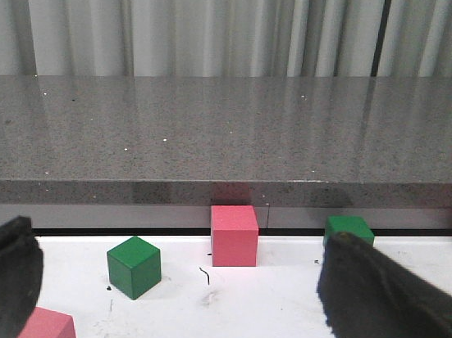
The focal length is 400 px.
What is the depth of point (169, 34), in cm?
109.9
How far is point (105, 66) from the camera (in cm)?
112.2
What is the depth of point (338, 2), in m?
1.031
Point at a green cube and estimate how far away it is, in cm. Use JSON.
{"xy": [134, 261], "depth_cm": 47.6}
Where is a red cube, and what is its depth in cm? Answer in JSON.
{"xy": [234, 222], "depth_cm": 53.0}
